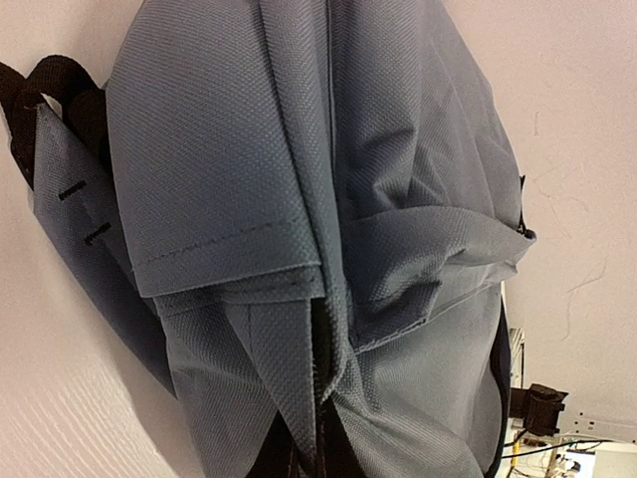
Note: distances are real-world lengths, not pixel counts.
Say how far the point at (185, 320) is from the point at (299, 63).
About 8 centimeters, straight-line.
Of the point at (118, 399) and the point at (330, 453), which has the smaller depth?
The closer one is the point at (330, 453).
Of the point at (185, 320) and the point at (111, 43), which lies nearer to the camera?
The point at (185, 320) is nearer the lens.
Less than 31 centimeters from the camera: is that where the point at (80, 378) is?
yep
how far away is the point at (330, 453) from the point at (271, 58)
The distance is about 10 centimeters.
